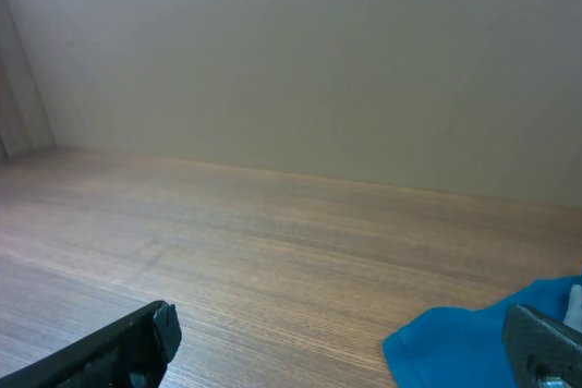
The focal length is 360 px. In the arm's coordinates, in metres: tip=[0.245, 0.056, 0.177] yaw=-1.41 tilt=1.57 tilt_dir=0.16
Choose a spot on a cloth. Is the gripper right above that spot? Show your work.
Cloth: at (445, 350)
Spot straight below the gripper: below the picture
Error right in the picture ≈ 0.085 m
Error up in the picture ≈ 0.140 m
Picture right, in the arm's axes = (cos(yaw), sin(yaw)) = (cos(-1.41), sin(-1.41)) = (0.160, -0.987)
Picture up, in the arm's axes = (-sin(yaw), cos(yaw)) = (0.987, 0.160)
Move = error right * picture right + error up * picture up = 0.085 * (0.160, -0.987) + 0.140 * (0.987, 0.160) = (0.152, -0.061) m
Goal = tip + move = (0.245, 0.056) + (0.152, -0.061) = (0.397, -0.005) m
Length of the move = sqrt(0.152^2 + (-0.061)^2) = 0.164 m
Lined up (within 0.02 m)? 0.164 >= 0.02, so no
